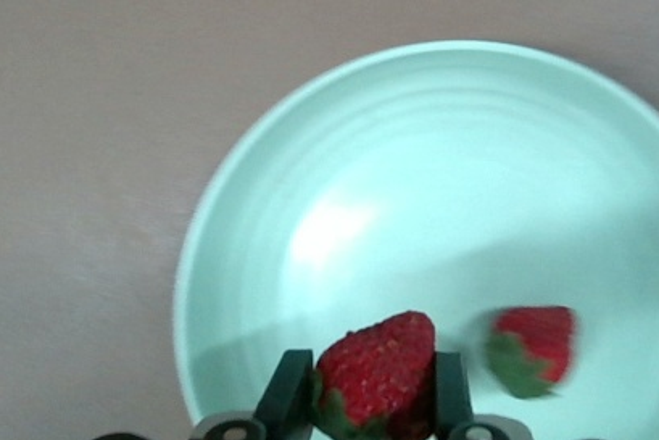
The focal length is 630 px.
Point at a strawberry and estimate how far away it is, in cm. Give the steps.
Location: (373, 387)
Edges: (313, 388), (434, 390)
Size in pixels = sqrt((434 - 313)^2 + (390 - 388)^2) = 121 px
Real size: about 2.7 cm
Depth = focal length * real size / size in pixels = 630 * 2.7 / 121 = 14.1 cm
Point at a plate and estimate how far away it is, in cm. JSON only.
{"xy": [455, 186], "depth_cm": 23.5}
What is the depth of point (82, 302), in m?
0.249
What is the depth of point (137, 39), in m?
0.245
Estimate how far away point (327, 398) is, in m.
0.138
